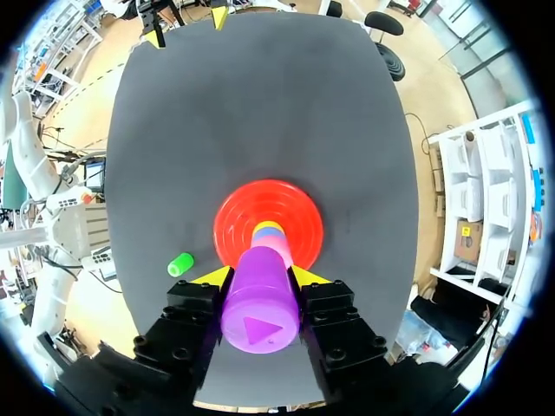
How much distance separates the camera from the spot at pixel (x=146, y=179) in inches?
Its depth is about 11.5 inches.
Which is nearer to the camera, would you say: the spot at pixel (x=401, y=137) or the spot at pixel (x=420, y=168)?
The spot at pixel (x=401, y=137) is closer to the camera.
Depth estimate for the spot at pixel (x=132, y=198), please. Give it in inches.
Roughly 11.5 inches.
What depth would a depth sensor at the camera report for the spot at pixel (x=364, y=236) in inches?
That's 11.3 inches.
